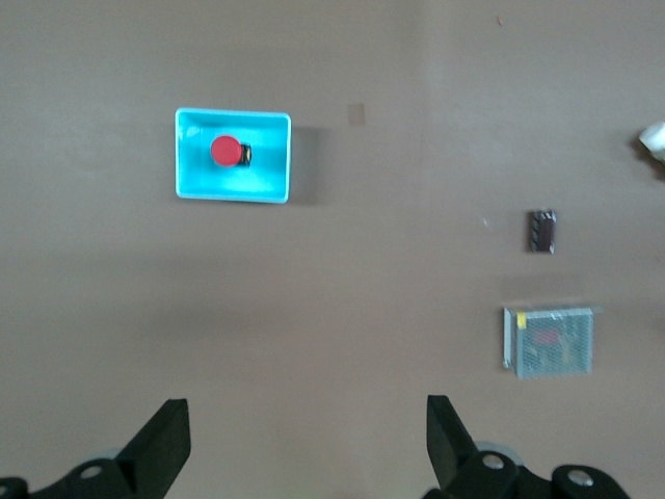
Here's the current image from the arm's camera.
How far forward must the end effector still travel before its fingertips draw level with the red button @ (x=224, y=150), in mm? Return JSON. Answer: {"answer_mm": 354}
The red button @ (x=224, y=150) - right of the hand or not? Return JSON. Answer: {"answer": false}
